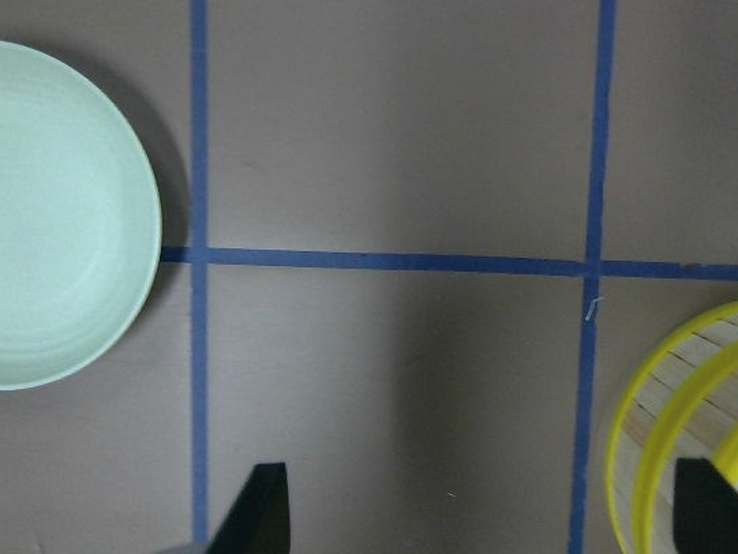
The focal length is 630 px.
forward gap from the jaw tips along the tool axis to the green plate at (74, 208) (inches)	9
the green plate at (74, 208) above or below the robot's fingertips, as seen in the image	above
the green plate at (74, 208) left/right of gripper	left
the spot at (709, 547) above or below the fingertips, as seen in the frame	below
